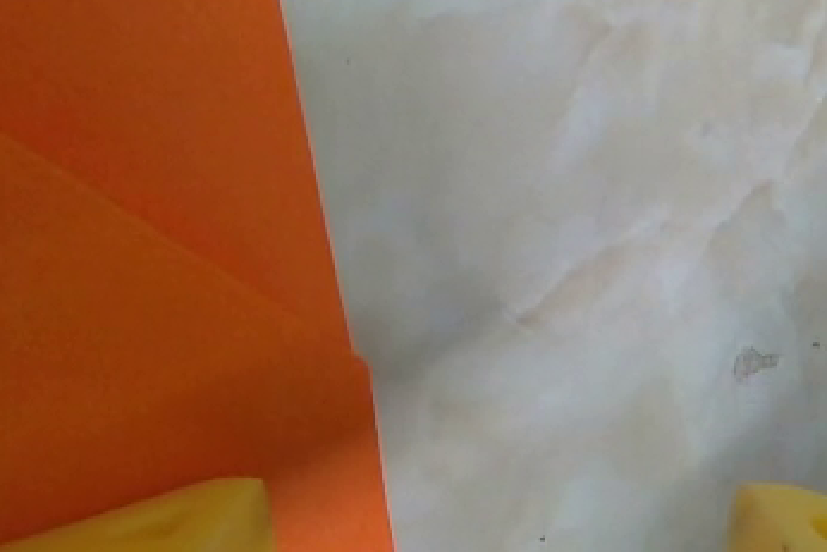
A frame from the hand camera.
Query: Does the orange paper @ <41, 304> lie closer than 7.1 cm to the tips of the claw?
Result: Yes
